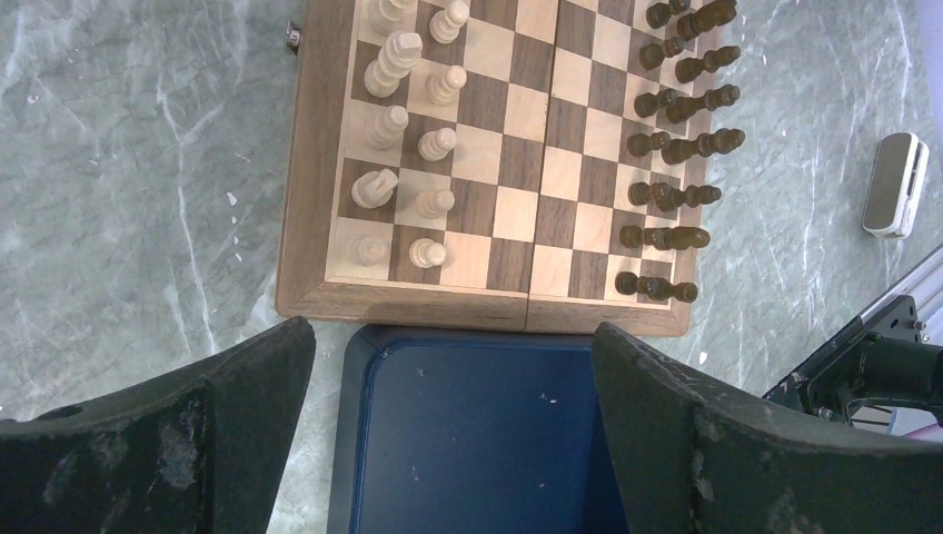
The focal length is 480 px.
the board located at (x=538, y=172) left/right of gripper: right
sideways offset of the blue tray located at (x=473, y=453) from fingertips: 8 millimetres right
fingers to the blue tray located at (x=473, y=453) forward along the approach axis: 24 millimetres
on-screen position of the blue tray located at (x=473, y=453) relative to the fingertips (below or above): below
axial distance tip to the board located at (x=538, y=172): 153 millimetres
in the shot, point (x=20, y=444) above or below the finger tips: below
